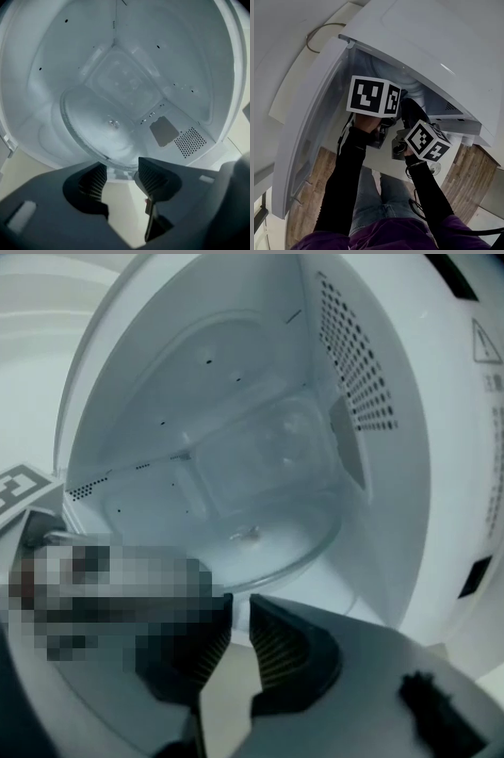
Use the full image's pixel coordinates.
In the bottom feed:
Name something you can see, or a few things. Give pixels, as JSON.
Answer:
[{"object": "plate", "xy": [273, 528]}]

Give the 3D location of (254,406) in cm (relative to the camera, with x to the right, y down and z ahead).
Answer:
(0.5, -16.7, 24.5)

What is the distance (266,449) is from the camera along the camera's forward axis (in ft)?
0.966

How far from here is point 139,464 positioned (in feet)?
0.732

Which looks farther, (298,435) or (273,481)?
(273,481)

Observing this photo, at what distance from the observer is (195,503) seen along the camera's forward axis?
0.354 m

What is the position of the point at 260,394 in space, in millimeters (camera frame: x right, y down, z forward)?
(15, -170, 219)

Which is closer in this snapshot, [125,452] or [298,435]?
[125,452]

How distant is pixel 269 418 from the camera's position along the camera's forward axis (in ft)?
0.868

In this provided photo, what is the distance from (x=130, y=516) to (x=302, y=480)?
0.991 feet

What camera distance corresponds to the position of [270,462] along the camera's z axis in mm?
302

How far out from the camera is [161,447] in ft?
0.774

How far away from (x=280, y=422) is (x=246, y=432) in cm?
6.6

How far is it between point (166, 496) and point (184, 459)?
9.3 centimetres

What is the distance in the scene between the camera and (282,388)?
211 millimetres

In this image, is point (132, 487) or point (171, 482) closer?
point (132, 487)

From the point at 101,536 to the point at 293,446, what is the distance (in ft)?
1.085

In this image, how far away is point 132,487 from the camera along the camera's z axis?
0.736 feet
